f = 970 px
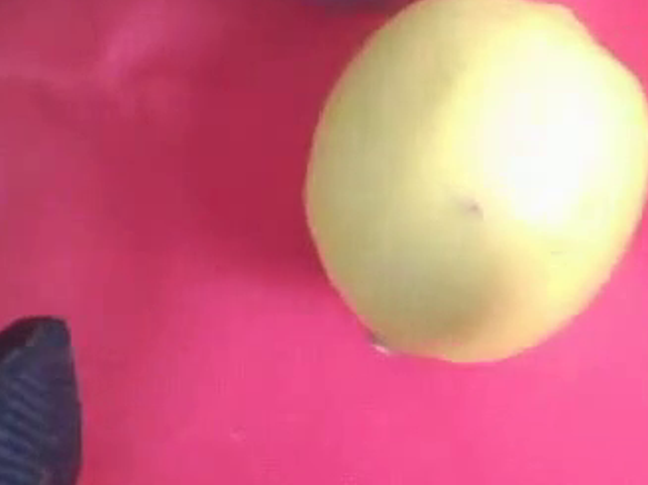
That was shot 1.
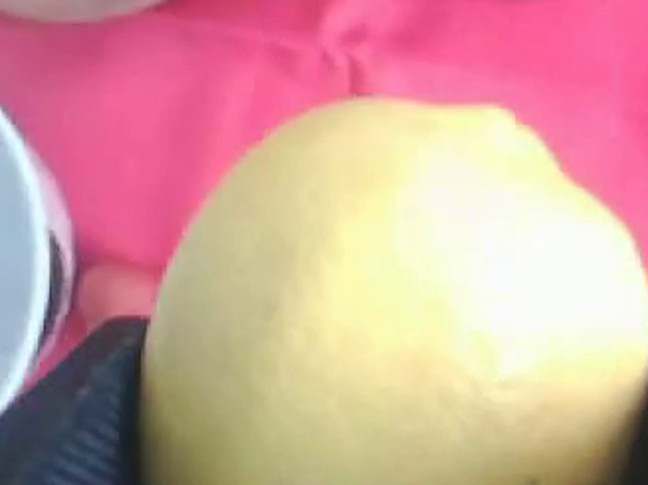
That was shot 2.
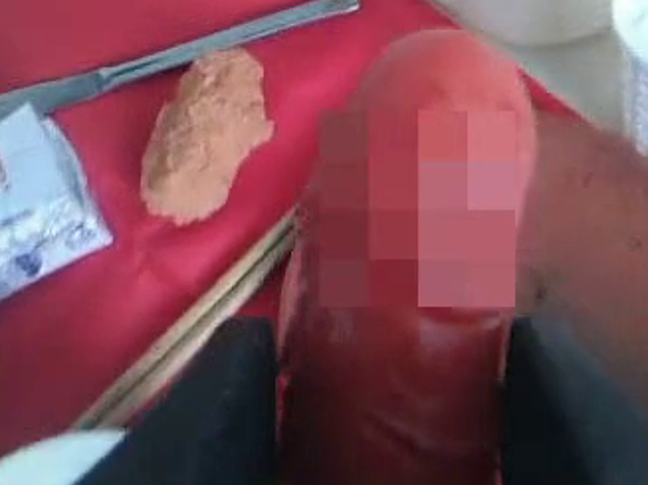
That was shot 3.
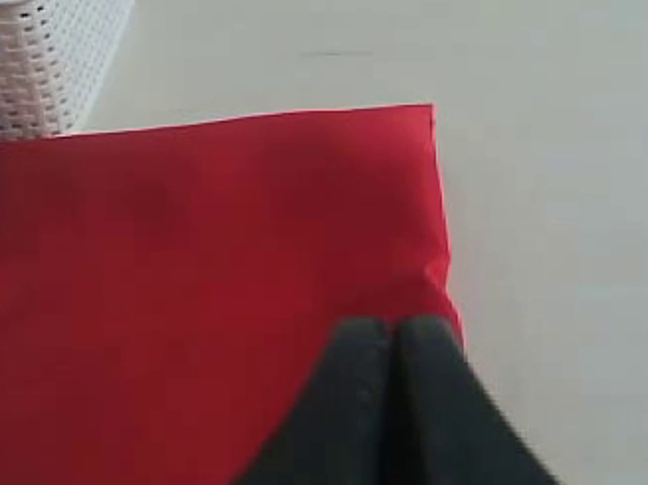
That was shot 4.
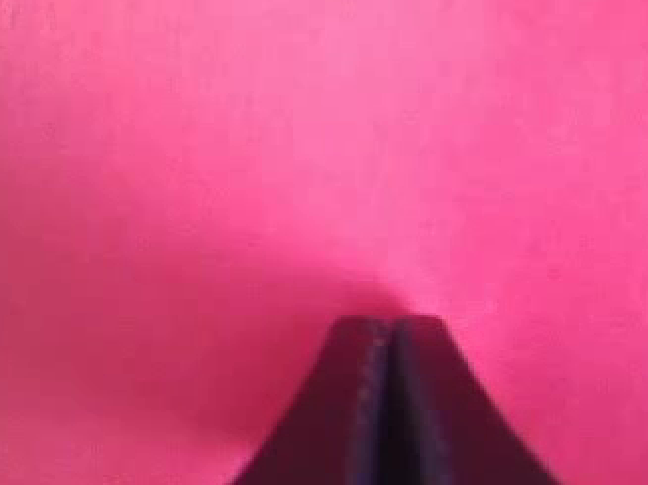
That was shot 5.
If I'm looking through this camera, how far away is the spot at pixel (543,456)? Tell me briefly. I'd estimate 4.7 inches.
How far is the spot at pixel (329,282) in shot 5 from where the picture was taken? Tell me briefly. The spot at pixel (329,282) in shot 5 sits about 4.5 inches away.
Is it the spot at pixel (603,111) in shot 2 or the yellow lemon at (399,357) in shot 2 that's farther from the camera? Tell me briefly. It's the spot at pixel (603,111) in shot 2.
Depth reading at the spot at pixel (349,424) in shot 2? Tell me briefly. About 3.6 inches.
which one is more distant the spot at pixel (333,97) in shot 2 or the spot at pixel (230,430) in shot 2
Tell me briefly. The spot at pixel (333,97) in shot 2, I'd say.
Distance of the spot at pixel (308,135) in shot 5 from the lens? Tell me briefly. 4.4 inches or so.
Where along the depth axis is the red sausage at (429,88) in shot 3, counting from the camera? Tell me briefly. Around 4.1 inches.
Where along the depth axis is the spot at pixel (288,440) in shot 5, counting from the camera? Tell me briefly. Roughly 3.5 inches.
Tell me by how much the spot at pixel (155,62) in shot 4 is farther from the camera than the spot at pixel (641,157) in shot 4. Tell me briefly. By about 4.8 inches.
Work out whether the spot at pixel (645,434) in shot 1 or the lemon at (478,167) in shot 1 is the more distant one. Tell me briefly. The spot at pixel (645,434) in shot 1 is the farther one.
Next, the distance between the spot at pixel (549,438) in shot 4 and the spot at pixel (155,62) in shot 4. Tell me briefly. That's roughly 13.4 inches.
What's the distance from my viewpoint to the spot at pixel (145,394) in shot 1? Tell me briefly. The spot at pixel (145,394) in shot 1 sits about 8.6 inches away.
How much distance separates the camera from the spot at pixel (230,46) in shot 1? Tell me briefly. Depth: 8.3 inches.
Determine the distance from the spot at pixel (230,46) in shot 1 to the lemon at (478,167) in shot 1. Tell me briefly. I'd say 3.3 inches.
